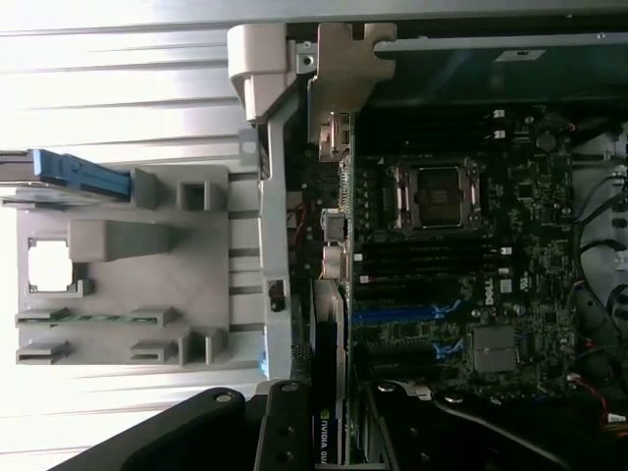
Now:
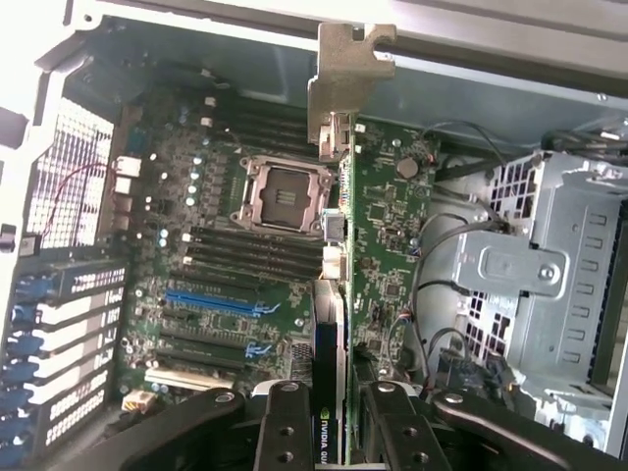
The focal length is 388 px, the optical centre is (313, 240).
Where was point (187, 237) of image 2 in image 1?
[359, 257]
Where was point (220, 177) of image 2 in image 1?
[373, 190]
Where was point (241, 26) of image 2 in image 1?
[458, 37]
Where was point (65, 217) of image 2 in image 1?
hidden
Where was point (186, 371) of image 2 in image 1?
hidden
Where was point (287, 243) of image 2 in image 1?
[448, 240]
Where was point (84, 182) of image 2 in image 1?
hidden
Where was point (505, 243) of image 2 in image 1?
out of view
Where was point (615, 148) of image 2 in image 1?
out of view
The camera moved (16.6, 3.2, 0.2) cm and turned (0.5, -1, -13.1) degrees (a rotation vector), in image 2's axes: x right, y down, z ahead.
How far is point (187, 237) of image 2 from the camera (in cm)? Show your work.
Match in image 1: (359, 257)
Lens distortion: small
With the camera's turn undone = (359, 257) rotated by (-0.5, 1, 13.1) degrees = (360, 271)
Disparity in x = 360 - 187 = 173 px
Pixels from centre = 360 - 313 = 47 px
Depth = (focal length · move right - pixels from centre · move ahead) / disparity = (388 · 16.6 - 47 · 0.2) / 173 = (6440.8 - 9.4) / 173 = 6431.4 / 173 = 37.2 cm
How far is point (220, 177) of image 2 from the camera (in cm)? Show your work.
Match in image 1: (373, 190)
Lens distortion: small
With the camera's turn undone = (373, 190) rotated by (-0.5, 1, 13.1) degrees = (389, 209)
Disparity in x = 389 - 220 = 169 px
Pixels from centre = 389 - 313 = 76 px
Depth = (focal length · move right - pixels from centre · move ahead) / disparity = (388 · 16.6 - 76 · 0.2) / 169 = (6440.8 - 15.2) / 169 = 6425.6 / 169 = 38.0 cm
